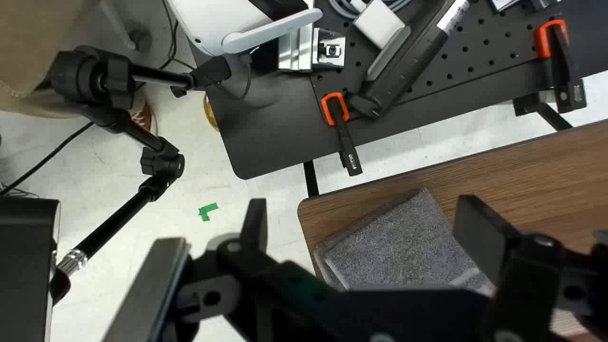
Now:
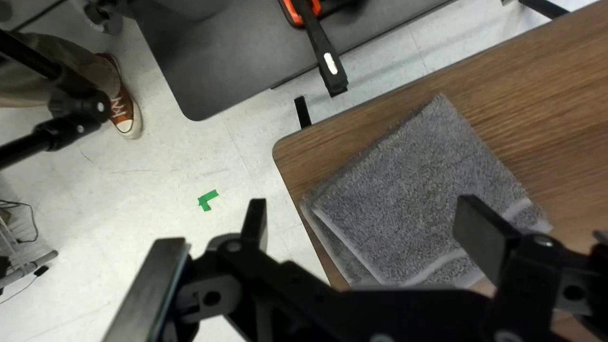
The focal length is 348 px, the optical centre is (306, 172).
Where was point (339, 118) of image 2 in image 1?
[350, 192]
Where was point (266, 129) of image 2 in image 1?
hidden
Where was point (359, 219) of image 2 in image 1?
[356, 269]
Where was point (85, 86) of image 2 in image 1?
[172, 153]
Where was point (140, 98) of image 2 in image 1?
[158, 111]
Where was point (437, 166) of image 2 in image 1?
[416, 239]
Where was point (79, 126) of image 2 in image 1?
[167, 182]
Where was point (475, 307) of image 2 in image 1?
on the gripper
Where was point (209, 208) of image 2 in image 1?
[208, 219]
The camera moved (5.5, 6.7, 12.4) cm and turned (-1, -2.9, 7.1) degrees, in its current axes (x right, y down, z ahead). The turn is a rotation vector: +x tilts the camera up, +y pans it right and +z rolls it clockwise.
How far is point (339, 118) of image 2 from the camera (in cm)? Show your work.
Same point in image 1: (350, 192)
Lens distortion: small
With the camera's turn undone = (350, 192) rotated by (1, 2.9, -7.1) degrees = (370, 179)
Disparity in y = 179 - 118 = 61 px
Pixels from centre = 179 - 172 = 7 px
Depth = (focal length * move down - pixels from centre * move ahead) / disparity = (348 * 6.7 - 7 * 12.4) / 61 = (2331.6 - 86.8) / 61 = 2244.8 / 61 = 36.8 cm
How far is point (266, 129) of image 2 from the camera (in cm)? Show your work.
Same point in image 1: hidden, so can't triangulate
Estimated depth ~ 111.4 cm
